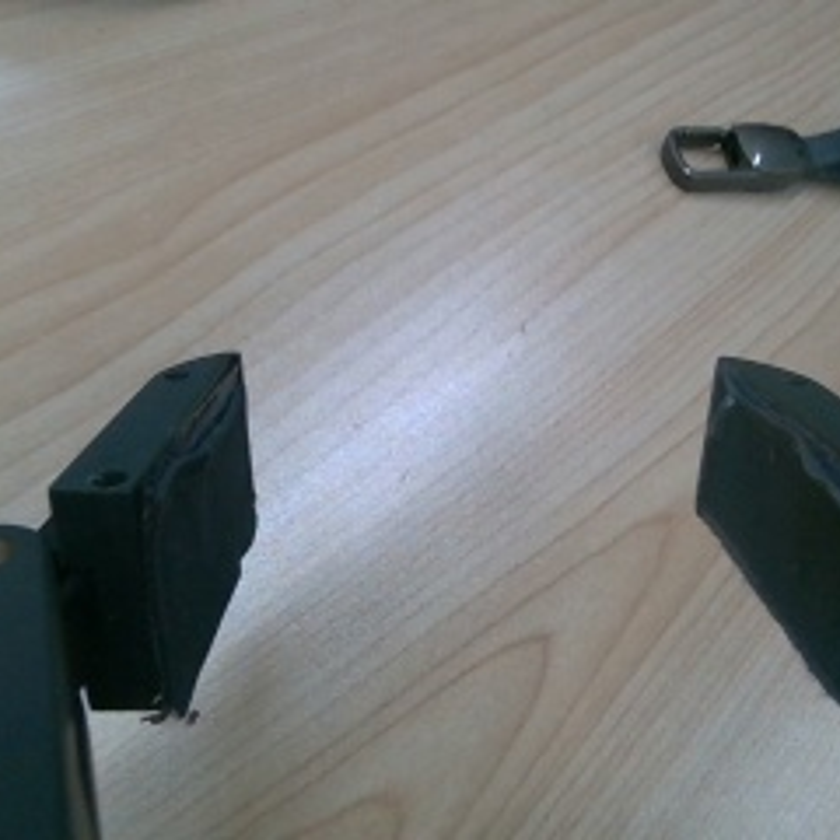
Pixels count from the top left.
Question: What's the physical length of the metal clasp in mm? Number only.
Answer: 43

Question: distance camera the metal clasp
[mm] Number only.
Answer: 216

